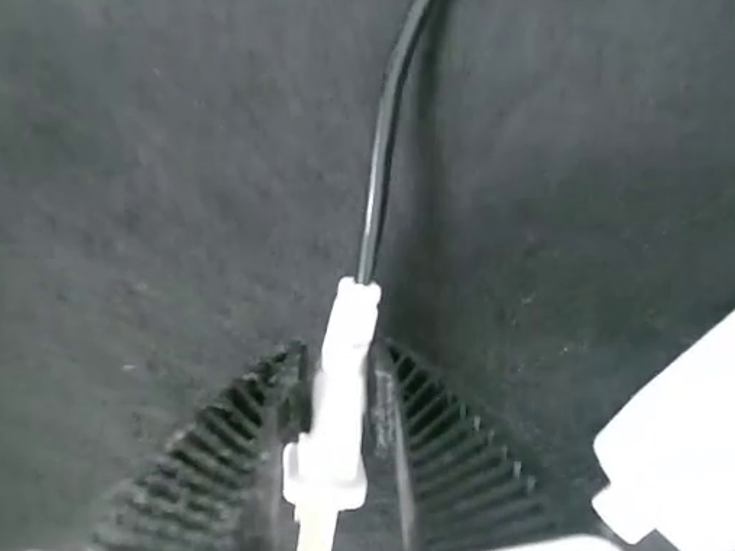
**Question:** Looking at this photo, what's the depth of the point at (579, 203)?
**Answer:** It's about 0.125 metres away.

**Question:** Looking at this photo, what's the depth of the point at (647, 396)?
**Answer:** It's about 0.133 metres away.

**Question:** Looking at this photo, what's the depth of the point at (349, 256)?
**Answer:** It's about 0.131 metres away.

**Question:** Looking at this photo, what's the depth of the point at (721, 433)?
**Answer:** It's about 0.123 metres away.

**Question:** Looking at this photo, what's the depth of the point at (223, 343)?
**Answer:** It's about 0.138 metres away.

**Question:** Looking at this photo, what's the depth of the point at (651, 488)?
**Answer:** It's about 0.128 metres away.

